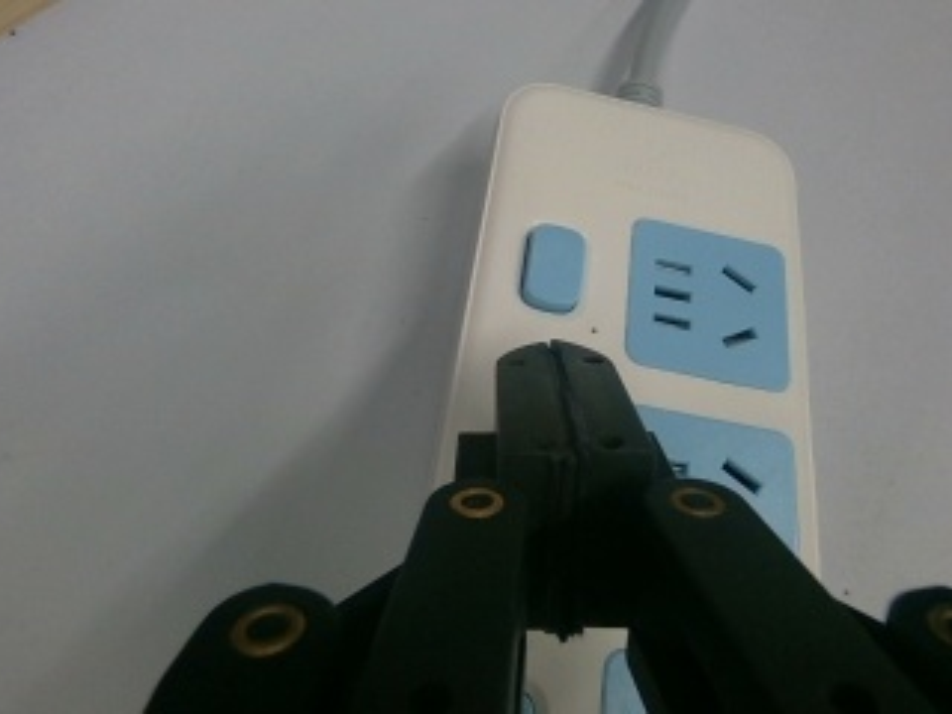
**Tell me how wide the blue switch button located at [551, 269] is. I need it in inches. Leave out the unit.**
0.4

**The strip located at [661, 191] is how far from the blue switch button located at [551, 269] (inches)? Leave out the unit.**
1.3

